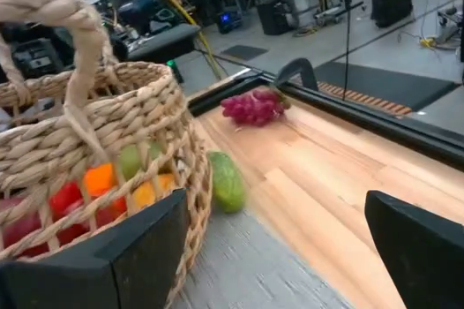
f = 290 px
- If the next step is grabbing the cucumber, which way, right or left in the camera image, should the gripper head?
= left
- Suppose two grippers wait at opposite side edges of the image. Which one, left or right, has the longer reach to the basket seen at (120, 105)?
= right
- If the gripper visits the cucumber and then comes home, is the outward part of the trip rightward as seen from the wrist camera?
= no
